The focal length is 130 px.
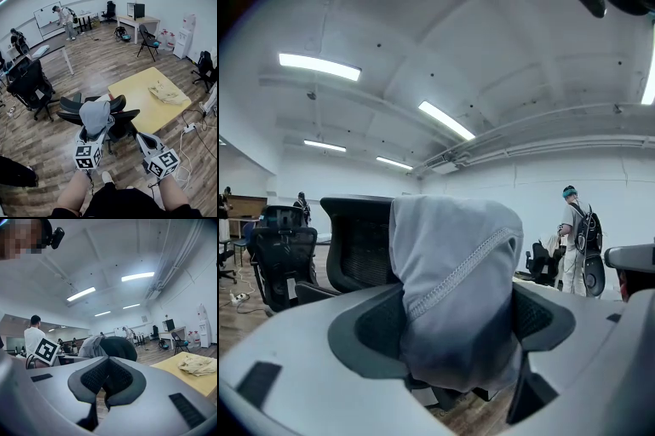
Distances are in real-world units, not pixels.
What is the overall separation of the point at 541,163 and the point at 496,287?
3.406 m

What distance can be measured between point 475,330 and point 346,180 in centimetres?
505.7

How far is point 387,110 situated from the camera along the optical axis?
236.0 centimetres

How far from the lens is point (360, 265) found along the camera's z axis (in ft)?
0.623

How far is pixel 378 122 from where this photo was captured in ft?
9.285

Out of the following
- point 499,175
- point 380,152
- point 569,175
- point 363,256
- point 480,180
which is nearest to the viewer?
point 363,256

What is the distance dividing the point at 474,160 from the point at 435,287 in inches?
139.20

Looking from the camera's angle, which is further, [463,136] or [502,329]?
[463,136]

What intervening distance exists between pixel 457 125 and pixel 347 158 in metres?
3.862

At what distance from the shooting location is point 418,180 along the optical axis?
5.580m

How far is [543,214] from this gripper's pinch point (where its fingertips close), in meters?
3.083

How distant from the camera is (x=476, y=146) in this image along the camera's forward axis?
2.957m

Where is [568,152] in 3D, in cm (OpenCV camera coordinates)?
(276.2, -144.3, 173.5)

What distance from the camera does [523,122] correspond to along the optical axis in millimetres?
1914

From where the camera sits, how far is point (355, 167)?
3.989 m

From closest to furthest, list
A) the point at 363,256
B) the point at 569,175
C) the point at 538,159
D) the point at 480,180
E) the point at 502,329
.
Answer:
the point at 502,329
the point at 363,256
the point at 569,175
the point at 538,159
the point at 480,180

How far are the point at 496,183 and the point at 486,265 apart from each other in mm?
3471

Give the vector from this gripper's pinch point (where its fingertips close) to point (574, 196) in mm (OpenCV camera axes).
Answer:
(1641, -332, 935)

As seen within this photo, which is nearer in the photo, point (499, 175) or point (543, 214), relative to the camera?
point (543, 214)

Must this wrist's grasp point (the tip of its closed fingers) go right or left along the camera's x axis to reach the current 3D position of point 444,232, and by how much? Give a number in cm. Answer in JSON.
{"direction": "left", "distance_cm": 1.9}

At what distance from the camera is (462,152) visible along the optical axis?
3.252m

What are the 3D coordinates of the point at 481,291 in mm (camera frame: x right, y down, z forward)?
(25, 43, 66)

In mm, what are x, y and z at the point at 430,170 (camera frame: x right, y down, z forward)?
(-276, -1861, 4923)

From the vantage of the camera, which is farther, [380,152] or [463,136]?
[380,152]

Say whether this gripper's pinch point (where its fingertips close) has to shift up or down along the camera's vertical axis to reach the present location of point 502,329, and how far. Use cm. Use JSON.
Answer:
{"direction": "down", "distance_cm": 2.2}

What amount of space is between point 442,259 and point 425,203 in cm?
3.8

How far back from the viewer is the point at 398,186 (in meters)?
5.054
